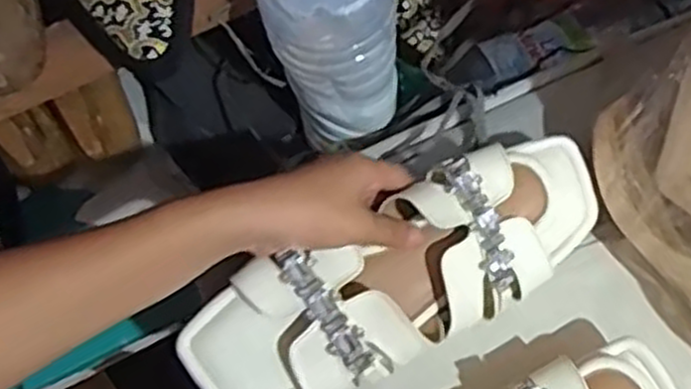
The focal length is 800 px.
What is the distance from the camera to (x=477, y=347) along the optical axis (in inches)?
20.29

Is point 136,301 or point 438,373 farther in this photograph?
point 438,373

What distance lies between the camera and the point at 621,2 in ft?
2.19

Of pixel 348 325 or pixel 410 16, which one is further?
pixel 410 16

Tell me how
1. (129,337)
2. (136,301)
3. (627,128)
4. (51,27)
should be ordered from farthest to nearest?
1. (129,337)
2. (51,27)
3. (627,128)
4. (136,301)

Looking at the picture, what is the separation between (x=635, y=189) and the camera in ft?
1.56

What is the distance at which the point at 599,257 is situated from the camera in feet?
1.73

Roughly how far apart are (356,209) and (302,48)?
11.5 centimetres

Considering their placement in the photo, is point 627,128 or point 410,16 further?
point 410,16

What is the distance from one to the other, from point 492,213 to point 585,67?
0.17 m

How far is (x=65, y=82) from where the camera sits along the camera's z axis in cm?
54.1

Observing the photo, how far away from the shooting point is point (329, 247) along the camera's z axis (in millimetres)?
459

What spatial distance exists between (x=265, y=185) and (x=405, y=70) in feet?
1.03

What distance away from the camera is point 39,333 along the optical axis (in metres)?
0.41

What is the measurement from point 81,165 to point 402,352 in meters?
0.39

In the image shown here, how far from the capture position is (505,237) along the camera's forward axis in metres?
0.48

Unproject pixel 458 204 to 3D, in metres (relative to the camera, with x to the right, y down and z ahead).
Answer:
(0.068, 0.006, 0.474)

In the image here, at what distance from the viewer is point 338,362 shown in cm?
46.1

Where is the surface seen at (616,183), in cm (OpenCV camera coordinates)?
(16.8, -0.7, 48.4)

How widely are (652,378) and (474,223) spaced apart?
13.8 centimetres

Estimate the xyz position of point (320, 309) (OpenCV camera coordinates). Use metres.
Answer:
(-0.014, 0.066, 0.463)

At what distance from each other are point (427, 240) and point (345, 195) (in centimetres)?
6.7

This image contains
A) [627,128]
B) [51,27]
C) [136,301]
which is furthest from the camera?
[51,27]
